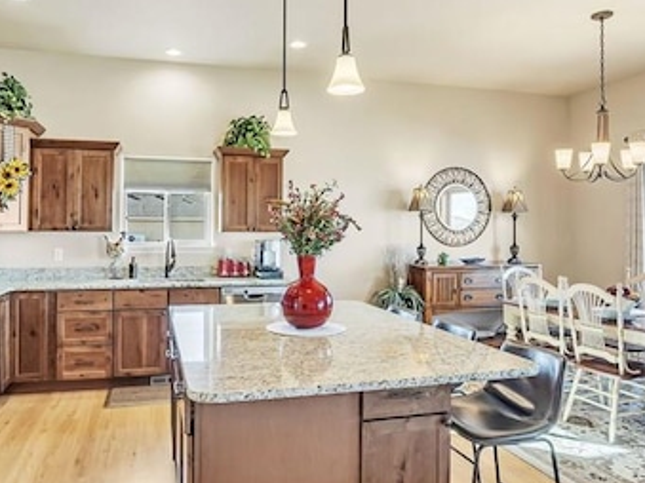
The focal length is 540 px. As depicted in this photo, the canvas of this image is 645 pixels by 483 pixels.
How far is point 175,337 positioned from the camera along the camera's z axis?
249 cm

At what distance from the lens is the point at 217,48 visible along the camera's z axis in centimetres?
489

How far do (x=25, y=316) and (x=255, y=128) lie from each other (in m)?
2.63

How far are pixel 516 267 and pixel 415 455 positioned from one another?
167 inches

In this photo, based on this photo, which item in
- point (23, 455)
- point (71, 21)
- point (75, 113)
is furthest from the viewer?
point (75, 113)

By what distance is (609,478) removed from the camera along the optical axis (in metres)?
3.16

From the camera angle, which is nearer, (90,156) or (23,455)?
(23,455)

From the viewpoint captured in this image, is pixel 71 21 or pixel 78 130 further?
pixel 78 130

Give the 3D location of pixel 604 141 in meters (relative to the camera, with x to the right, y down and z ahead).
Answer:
(2.03, -0.73, 4.11)

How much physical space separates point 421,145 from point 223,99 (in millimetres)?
2287

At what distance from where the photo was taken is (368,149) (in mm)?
6024

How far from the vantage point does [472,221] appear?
6457 millimetres

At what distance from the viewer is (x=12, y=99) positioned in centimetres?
427

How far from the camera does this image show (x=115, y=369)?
15.0 ft

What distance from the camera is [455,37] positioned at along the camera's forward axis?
4738 mm

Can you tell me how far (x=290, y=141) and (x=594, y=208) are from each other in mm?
3642

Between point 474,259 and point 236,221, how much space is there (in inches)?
108

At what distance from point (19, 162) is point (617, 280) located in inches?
243

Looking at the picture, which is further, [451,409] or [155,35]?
[155,35]

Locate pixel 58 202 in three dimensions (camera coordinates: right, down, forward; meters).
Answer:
(-2.40, -0.35, 4.77)

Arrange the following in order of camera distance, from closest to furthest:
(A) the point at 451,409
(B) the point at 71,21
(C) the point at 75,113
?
(A) the point at 451,409 < (B) the point at 71,21 < (C) the point at 75,113

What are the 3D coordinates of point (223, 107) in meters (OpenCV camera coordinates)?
(-1.02, -1.37, 5.47)

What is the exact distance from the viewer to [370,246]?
6.05 meters
